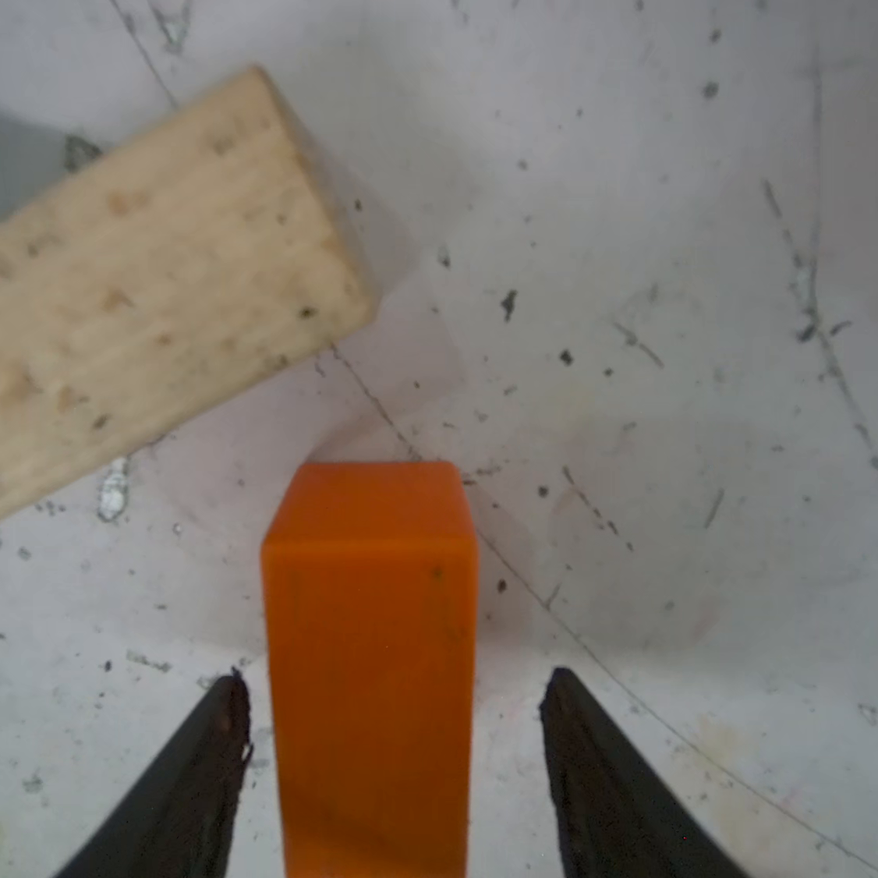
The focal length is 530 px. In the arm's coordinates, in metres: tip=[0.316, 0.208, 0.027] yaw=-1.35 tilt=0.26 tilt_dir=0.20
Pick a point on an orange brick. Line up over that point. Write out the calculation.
Orange brick: pixel (369, 635)
Spot straight below the gripper: (391, 707)
Error right in the picture: about -0.004 m
Error up in the picture: about 0.025 m
Picture right, in the arm's axes = (cos(yaw), sin(yaw)) = (cos(-1.35), sin(-1.35)) = (0.219, -0.976)
Picture up, in the arm's axes = (-sin(yaw), cos(yaw)) = (0.976, 0.219)
Move = error right * picture right + error up * picture up = -0.004 * (0.219, -0.976) + 0.025 * (0.976, 0.219) = (0.024, 0.009) m
Goal = tip + move = (0.316, 0.208) + (0.024, 0.009) = (0.340, 0.217) m
Distance to move = sqrt(0.024^2 + 0.009^2) = 0.026 m
Lined up before moving (within 0.02 m)? 0.026 >= 0.02, so no
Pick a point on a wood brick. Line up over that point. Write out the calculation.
Wood brick: pixel (108, 295)
Spot straight below the gripper: (391, 707)
Error right in the picture: about -0.035 m
Error up in the picture: about 0.068 m
Picture right, in the arm's axes = (cos(yaw), sin(yaw)) = (cos(-1.35), sin(-1.35)) = (0.219, -0.976)
Picture up, in the arm's axes = (-sin(yaw), cos(yaw)) = (0.976, 0.219)
Move = error right * picture right + error up * picture up = -0.035 * (0.219, -0.976) + 0.068 * (0.976, 0.219) = (0.059, 0.049) m
Goal = tip + move = (0.316, 0.208) + (0.059, 0.049) = (0.375, 0.257) m
Distance to move = sqrt(0.059^2 + 0.049^2) = 0.077 m
Lined up before moving (within 0.02 m)? 0.077 >= 0.02, so no
